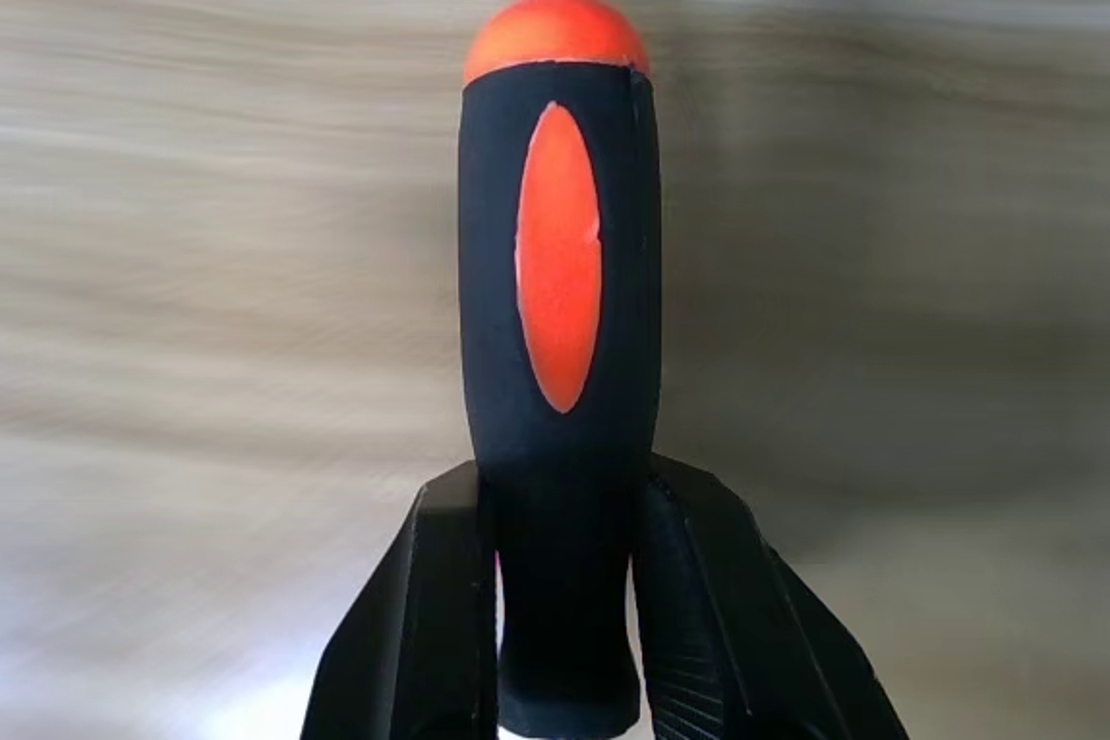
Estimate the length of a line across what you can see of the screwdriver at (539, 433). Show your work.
Real size ≈ 2.1 cm
Endpoints: (472, 433), (652, 433)
Size in pixels = 652 - 472 = 180 px
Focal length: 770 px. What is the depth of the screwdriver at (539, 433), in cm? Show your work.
Depth = focal length × real size / size in pixels = 770 × 2.1 / 180 = 9.0 cm
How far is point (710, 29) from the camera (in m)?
0.113
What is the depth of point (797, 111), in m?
0.113
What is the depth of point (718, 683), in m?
0.062
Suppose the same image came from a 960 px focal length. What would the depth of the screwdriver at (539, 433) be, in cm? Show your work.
Depth = focal length × real size / size in pixels = 960 × 2.1 / 180 = 11.2 cm
